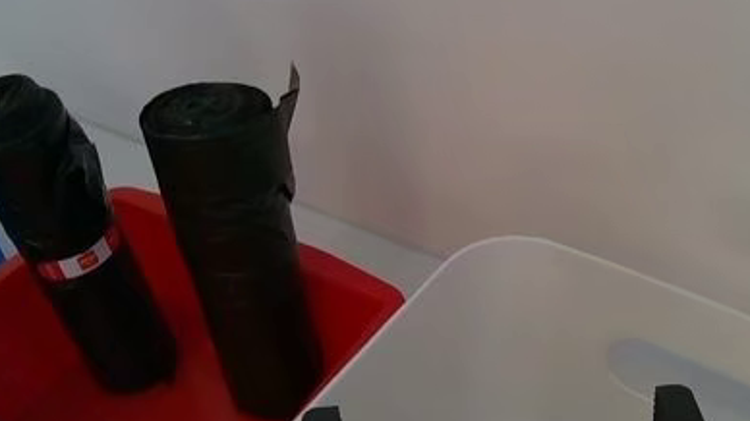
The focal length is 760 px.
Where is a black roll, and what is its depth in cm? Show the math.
Pixel: (31, 159)
Endpoints: (27, 260), (110, 210)
Size in pixels = sqrt((110 - 27)^2 + (260 - 210)^2) = 97 px
True size: about 3.8 cm
Depth = focal length * true size / size in pixels = 760 * 3.8 / 97 = 29.8 cm
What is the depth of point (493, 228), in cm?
41.3
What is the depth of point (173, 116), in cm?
26.8
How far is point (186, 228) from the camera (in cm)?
28.8
